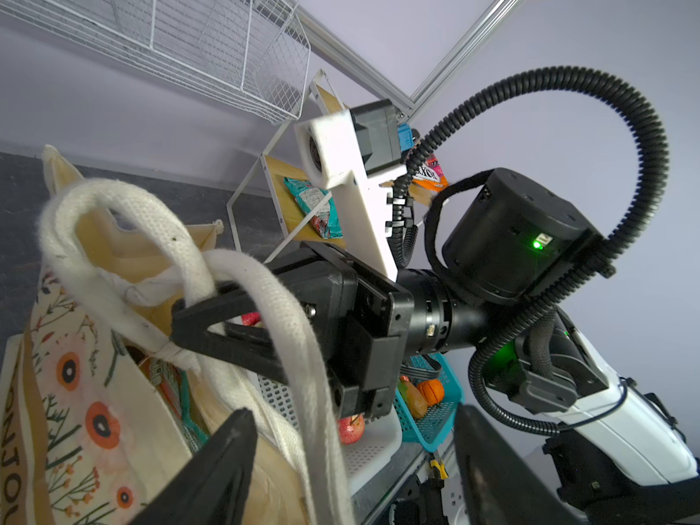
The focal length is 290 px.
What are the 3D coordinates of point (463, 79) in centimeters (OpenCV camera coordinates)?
(29.6, -44.6, 76.6)

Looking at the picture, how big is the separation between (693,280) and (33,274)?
1.054 m

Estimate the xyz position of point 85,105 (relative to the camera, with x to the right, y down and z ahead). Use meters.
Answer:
(-0.433, -0.240, 0.478)

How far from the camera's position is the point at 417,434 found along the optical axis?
584mm

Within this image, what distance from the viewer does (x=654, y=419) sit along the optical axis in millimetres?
257

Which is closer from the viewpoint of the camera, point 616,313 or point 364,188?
point 364,188

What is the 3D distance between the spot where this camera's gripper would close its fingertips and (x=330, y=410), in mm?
9

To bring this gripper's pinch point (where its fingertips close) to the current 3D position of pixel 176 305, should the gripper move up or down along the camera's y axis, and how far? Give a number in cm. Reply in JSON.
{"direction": "up", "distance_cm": 3.0}

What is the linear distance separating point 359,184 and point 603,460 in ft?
1.285

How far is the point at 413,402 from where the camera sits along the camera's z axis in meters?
0.717

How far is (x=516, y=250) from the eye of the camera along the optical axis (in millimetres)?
165

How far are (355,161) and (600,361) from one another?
251mm

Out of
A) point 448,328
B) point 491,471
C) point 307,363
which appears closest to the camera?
point 491,471

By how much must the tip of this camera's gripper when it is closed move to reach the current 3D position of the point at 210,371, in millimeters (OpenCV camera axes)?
(-72, 3, 60)

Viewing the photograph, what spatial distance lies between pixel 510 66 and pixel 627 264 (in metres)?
0.487

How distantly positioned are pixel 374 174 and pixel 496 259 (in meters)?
0.085

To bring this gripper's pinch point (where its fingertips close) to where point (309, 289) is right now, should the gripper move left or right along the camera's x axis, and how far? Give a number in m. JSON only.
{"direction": "left", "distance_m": 0.019}

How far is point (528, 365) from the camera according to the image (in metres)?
0.199

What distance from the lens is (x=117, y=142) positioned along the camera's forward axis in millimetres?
547

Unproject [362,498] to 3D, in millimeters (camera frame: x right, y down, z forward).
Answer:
(21, 390, 526)

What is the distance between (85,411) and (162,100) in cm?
52.3

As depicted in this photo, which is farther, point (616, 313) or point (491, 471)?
point (616, 313)

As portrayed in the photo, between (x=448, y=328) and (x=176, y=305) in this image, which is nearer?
(x=176, y=305)

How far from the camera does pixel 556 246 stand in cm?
16.0

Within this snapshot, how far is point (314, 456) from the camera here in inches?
3.80

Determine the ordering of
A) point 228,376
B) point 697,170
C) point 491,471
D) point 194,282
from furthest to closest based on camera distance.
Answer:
point 697,170 > point 228,376 > point 194,282 > point 491,471

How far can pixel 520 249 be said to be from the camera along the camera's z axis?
164 mm
